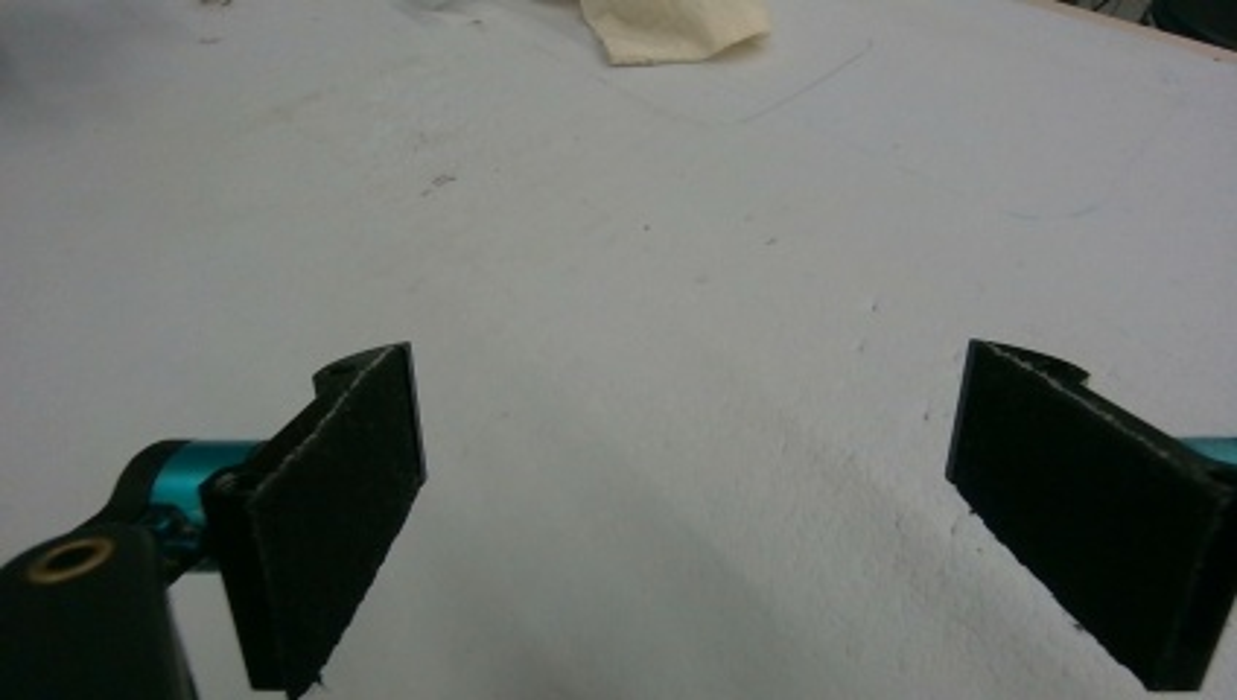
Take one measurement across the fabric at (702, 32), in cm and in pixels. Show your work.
Actual size ≈ 8.9 cm
Edge pixels: (593, 32), (768, 32)
Apparent size = 768 − 593 = 175 px
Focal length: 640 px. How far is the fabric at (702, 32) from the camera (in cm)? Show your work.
Distance from the camera = focal length × actual size ÷ apparent size = 640 × 8.9 ÷ 175 = 32.5 cm
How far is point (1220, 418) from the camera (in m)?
0.176
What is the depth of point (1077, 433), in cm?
7.5
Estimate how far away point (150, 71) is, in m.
0.302
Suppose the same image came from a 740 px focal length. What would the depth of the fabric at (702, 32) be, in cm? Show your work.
Distance from the camera = focal length × actual size ÷ apparent size = 740 × 8.9 ÷ 175 = 37.6 cm
